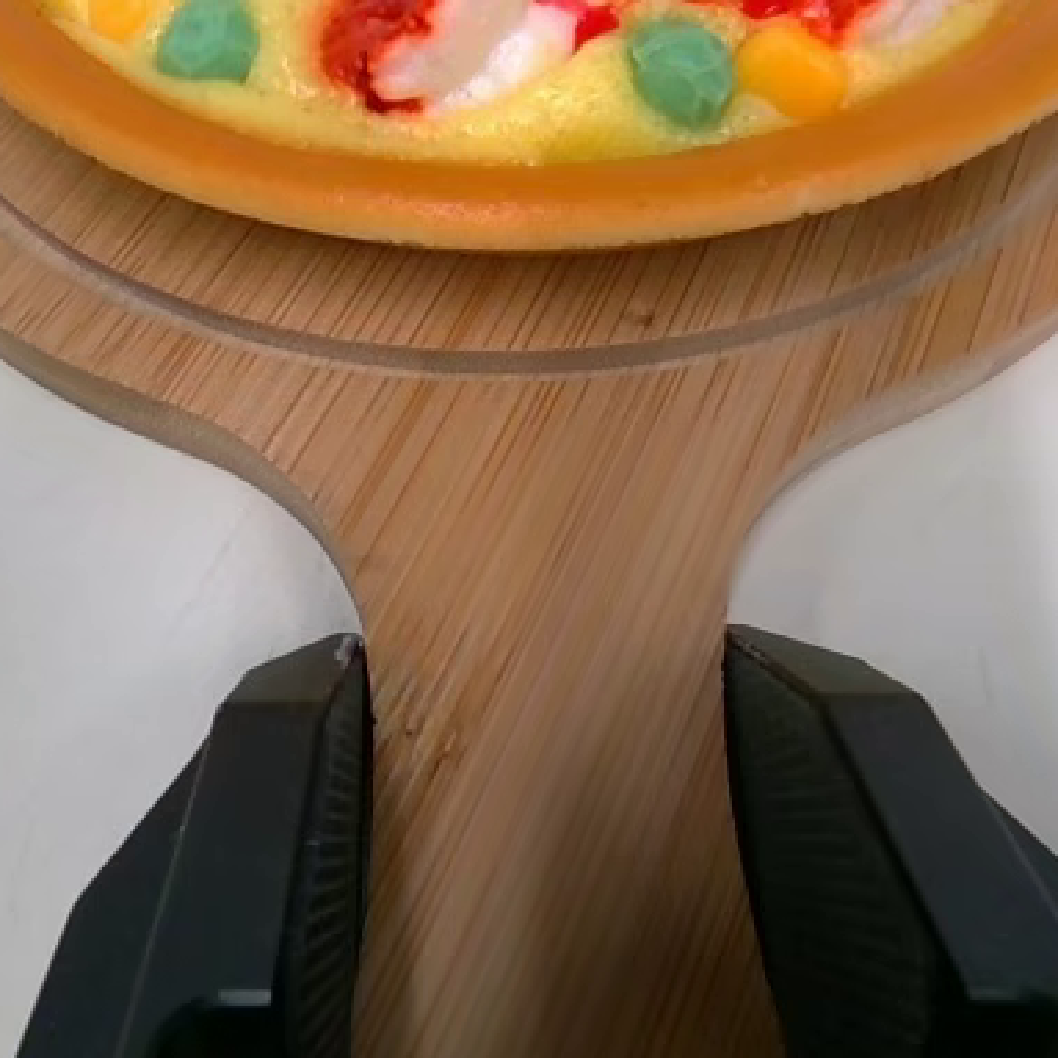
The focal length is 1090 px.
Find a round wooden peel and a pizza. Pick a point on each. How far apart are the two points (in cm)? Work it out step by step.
Round wooden peel: at (531, 448), depth ≈ 10.6 cm
Pizza: at (540, 31), depth ≈ 10.3 cm
Difference across the image ≈ 4.0 cm
Depth difference = 10.6 − 10.3 = 0.3 cm
Total distance = √(difference across the image² + depth difference²) = √(4.0² + 0.3²) = 4.0 cm
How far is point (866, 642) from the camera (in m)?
0.112
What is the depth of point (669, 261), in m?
0.112
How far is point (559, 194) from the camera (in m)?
0.096
